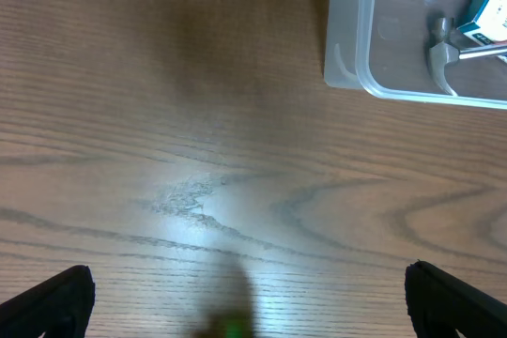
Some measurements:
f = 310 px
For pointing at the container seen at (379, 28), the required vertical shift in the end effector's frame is up.
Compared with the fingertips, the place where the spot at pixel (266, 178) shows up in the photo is higher.
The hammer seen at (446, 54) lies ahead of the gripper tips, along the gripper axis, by 21.3cm.
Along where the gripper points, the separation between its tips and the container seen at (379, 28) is 21.2cm.
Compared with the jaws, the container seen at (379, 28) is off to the right.
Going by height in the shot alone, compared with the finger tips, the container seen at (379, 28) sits higher.
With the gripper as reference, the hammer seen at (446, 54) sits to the right.
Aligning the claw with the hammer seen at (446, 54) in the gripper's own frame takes 16.4cm right and 4.6cm up.
